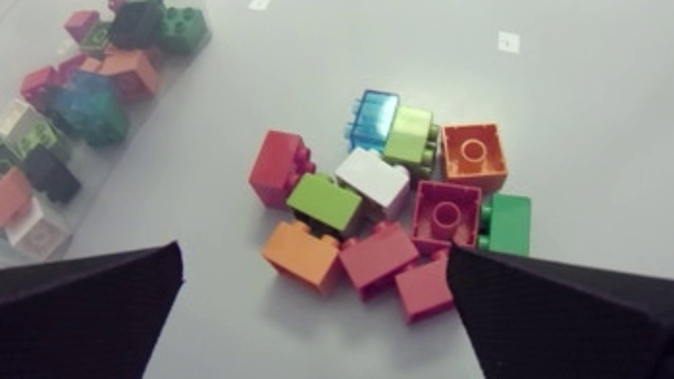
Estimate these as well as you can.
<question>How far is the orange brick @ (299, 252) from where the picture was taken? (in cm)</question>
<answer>Around 19.7 cm.</answer>
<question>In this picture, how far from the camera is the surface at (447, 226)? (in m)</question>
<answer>The depth is 0.202 m.</answer>
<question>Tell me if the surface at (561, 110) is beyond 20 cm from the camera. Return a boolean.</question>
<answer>true</answer>
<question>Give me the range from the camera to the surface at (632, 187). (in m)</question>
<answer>Maybe 0.215 m.</answer>
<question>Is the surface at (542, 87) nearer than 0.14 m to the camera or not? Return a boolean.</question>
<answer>false</answer>
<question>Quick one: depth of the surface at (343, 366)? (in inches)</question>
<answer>Maybe 7.9 in.</answer>
